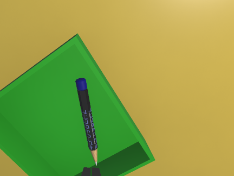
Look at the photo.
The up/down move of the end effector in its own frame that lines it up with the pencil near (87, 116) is 12 mm up.
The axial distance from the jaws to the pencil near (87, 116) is 59 mm.
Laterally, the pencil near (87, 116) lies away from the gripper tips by 4 mm left.
